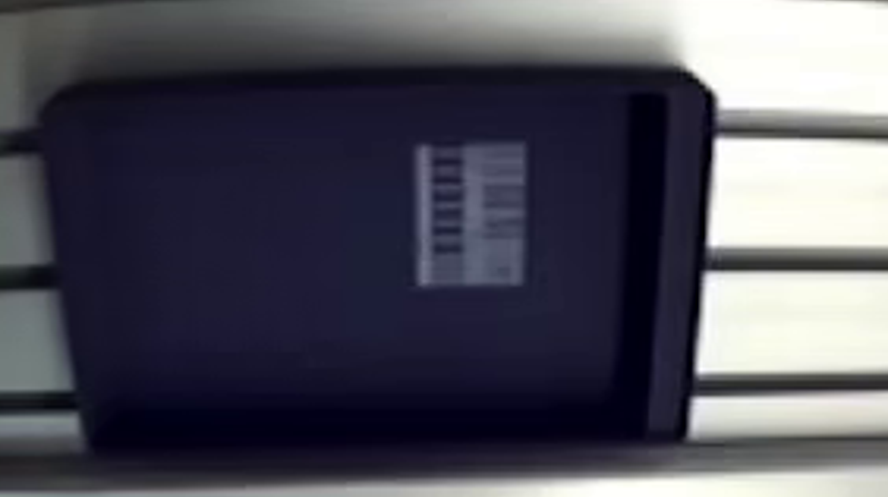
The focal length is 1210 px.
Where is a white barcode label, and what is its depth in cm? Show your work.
Location: (473, 174)
Edges: (472, 143), (472, 284)
Span in pixels = 284 - 143 = 141 px
Real span ~ 4.9 cm
Depth = focal length * real span / span in pixels = 1210 * 4.9 / 141 = 42.0 cm
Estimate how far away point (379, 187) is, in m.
0.393
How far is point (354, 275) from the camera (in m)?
0.408
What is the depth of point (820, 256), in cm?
41.6
